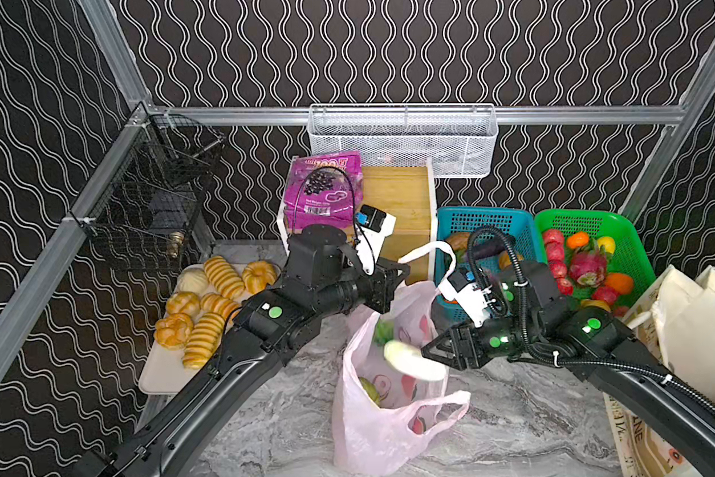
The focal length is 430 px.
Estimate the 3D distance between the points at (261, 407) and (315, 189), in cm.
48.6
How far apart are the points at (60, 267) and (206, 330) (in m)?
0.37
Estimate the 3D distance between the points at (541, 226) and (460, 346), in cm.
68.1
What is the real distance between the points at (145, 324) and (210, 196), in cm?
38.5
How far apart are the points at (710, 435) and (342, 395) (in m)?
0.49
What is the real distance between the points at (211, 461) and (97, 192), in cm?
55.1
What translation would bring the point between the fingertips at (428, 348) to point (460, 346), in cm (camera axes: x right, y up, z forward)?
3.9, 1.4, -7.7
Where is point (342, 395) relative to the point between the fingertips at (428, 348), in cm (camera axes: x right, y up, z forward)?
-14.1, -7.8, 0.6
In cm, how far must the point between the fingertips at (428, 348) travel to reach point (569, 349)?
24.5
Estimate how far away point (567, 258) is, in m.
1.17
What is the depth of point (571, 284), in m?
1.07
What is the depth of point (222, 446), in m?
0.87
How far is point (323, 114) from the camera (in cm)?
92.7
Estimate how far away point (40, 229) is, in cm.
66.9
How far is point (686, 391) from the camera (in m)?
0.45
